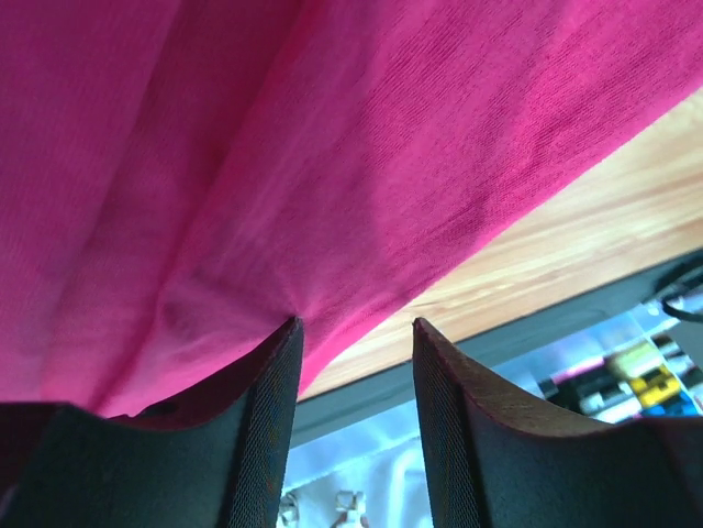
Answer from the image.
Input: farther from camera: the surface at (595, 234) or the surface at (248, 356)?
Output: The surface at (595, 234)
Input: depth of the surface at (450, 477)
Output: Approximately 0.085 m
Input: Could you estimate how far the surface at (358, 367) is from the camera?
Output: Approximately 0.238 m
